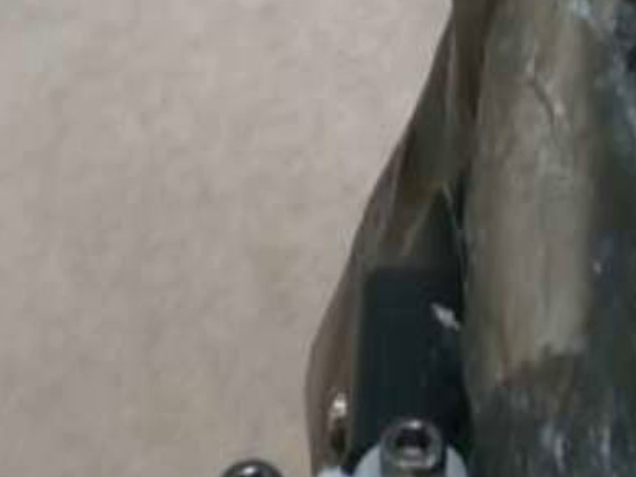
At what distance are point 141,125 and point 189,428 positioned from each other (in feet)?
0.779

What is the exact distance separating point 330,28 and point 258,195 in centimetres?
15.6

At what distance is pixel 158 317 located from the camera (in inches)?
24.34

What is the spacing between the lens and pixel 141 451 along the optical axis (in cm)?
56.5

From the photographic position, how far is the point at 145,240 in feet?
2.149

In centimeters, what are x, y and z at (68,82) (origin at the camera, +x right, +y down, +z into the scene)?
(-22.6, -10.7, 75.5)

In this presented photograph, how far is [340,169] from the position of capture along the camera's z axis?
65.8 cm

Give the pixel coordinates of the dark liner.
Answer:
[592,308]

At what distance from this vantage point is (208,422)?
0.567 meters

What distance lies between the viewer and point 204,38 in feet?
2.490

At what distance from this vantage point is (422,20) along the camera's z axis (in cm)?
72.7

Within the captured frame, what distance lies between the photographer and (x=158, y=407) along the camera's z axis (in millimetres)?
580

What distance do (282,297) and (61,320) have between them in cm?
17.1

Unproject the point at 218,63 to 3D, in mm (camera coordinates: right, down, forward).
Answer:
(-87, -119, 739)
